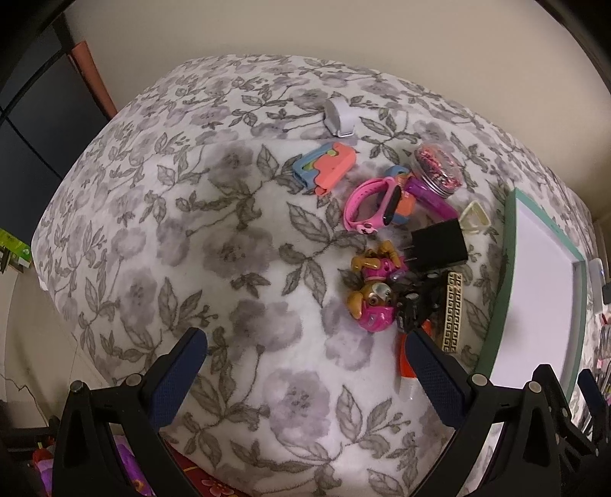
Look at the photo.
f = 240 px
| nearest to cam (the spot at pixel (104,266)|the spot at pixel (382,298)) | spot at pixel (382,298) |
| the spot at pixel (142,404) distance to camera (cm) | 5 |
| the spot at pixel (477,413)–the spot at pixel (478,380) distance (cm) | 2 |
